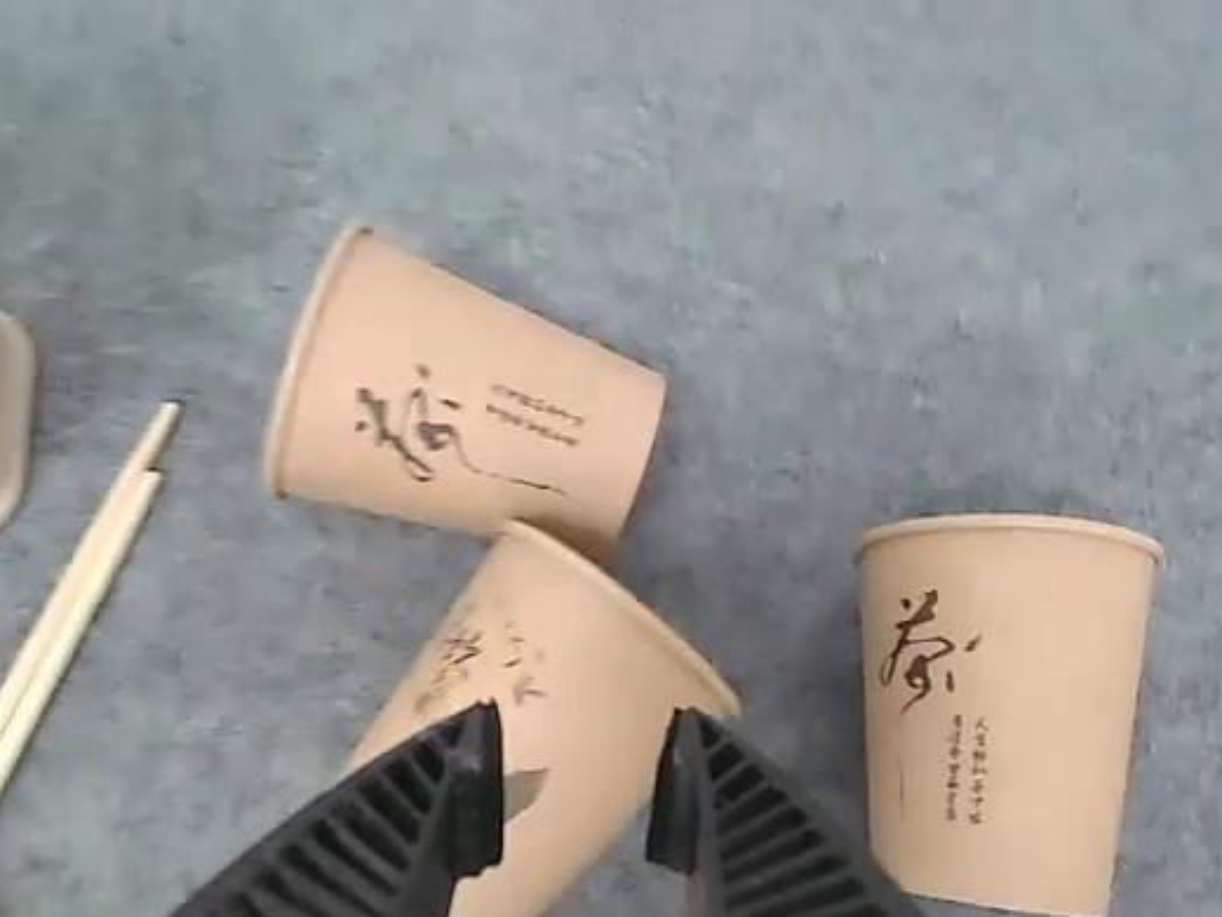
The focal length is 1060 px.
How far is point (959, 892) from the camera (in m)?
0.24
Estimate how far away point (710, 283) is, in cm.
33.7
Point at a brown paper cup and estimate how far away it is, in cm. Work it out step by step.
Pixel: (1002, 621)
Opposite edges: (961, 899), (1016, 515)
Apparent size = sqrt((1016 - 961)^2 + (899 - 515)^2) = 388 px
Physical size ≈ 8.8 cm
Depth = focal length * physical size / apparent size = 1060 * 8.8 / 388 = 24.0 cm
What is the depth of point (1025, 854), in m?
0.24
